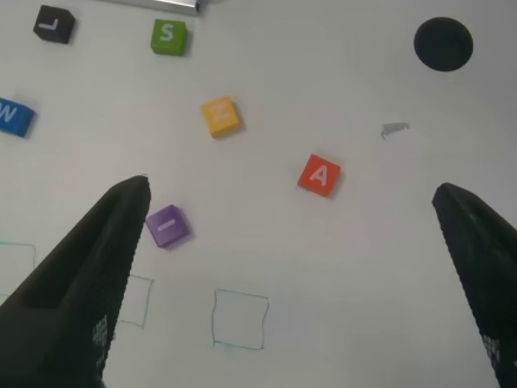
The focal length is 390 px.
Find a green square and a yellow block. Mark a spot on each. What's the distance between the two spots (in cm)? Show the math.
Green square: at (170, 31), depth ≈ 37.8 cm
Yellow block: at (218, 110), depth ≈ 36.6 cm
Difference in the image plane ≈ 9.4 cm
Depth difference = 37.8 − 36.6 = 1.2 cm
Distance = √(difference in the image plane² + depth difference²) = √(9.4² + 1.2²) = 9.5 cm
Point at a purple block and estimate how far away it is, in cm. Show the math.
Position in the image: (167, 226)
Edges: (152, 234), (183, 218)
Span in pixels = √((183 − 152)² + (234 − 218)²) = 35 px
Real span ≈ 3.1 cm
Depth = focal length × real span ÷ span in pixels = 390 × 3.1 ÷ 35 = 34.5 cm
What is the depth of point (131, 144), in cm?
37.9
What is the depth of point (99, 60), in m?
0.39
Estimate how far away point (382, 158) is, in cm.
37.3
